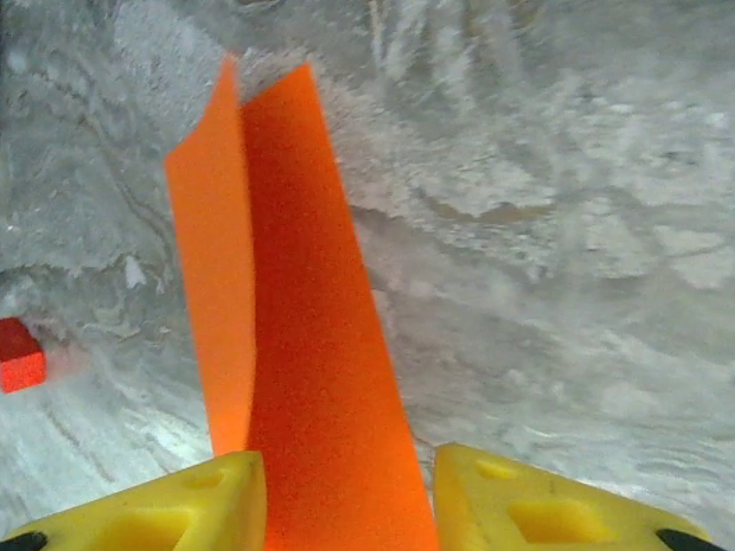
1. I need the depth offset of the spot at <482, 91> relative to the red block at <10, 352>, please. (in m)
-0.251 m
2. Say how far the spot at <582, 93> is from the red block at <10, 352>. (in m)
0.425 m
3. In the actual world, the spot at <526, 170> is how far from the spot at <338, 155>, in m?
0.064 m
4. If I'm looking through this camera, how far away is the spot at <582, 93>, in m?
0.126 m
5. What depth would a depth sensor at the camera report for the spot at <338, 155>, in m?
0.177 m
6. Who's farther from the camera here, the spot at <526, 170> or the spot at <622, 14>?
the spot at <526, 170>
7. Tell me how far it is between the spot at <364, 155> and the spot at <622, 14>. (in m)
0.079 m
